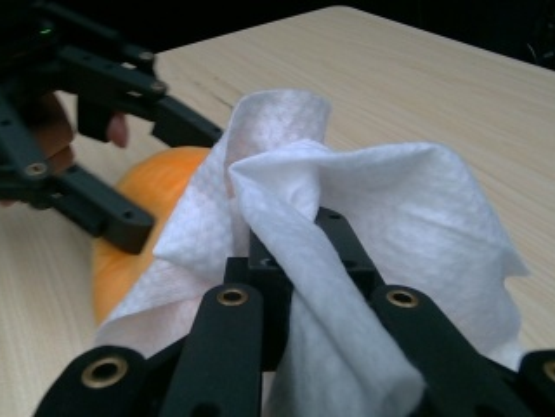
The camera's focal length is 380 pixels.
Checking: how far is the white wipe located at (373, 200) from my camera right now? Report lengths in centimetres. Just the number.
11.5
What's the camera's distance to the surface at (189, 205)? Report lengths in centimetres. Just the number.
9.9
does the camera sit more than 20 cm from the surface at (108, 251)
no
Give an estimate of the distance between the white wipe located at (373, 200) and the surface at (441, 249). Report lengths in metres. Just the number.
0.023
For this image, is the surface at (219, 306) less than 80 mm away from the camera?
yes
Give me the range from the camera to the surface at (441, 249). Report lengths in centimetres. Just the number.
11.0
